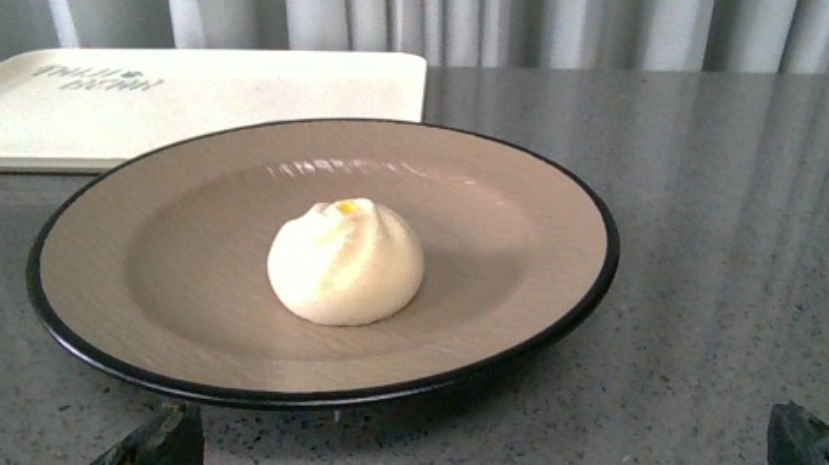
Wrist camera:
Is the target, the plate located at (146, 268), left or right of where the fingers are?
Left

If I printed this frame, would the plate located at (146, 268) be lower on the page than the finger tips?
No

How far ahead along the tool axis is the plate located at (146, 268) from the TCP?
Approx. 16.7 centimetres

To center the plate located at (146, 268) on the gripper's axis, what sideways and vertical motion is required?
Left by 11.7 centimetres / down by 7.2 centimetres

